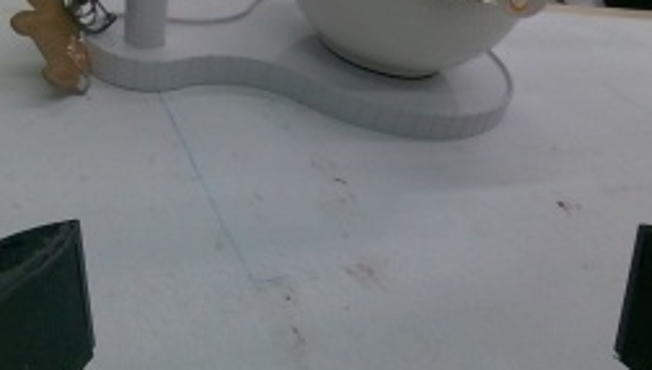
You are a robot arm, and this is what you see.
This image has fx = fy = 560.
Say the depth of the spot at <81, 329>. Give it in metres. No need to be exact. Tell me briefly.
0.09 metres, roughly.

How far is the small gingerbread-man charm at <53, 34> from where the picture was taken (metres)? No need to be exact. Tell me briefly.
Its depth is about 0.25 metres.

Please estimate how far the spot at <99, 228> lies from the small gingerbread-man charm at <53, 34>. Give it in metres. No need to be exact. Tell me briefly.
The distance is about 0.11 metres.

